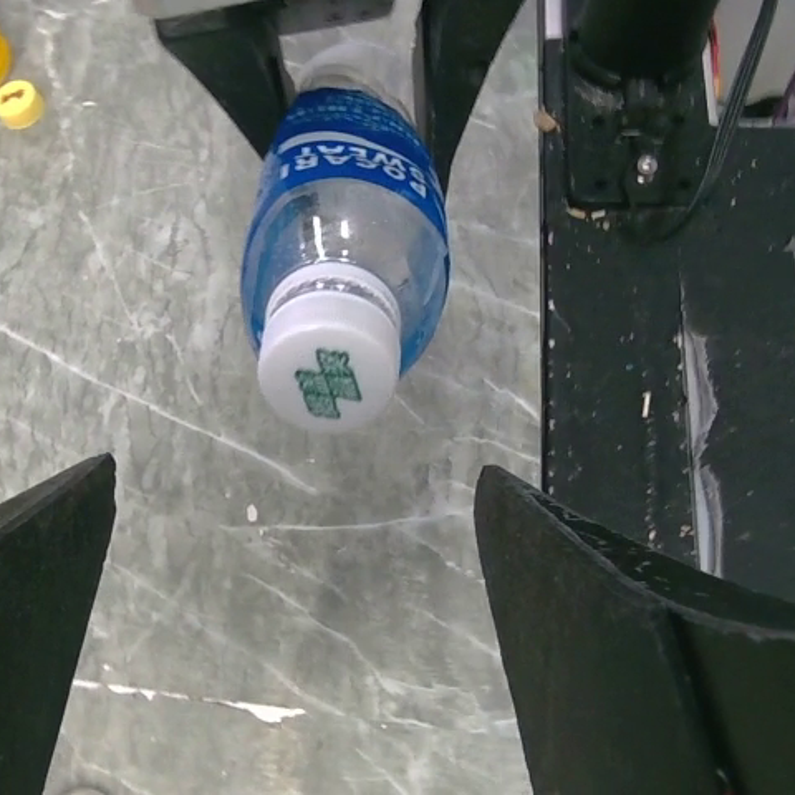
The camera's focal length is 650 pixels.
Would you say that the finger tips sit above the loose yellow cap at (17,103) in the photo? No.
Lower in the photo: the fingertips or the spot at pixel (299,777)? The spot at pixel (299,777).
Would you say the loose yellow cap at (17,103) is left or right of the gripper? Left.
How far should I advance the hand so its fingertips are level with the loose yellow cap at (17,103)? Approximately 32.5 centimeters.
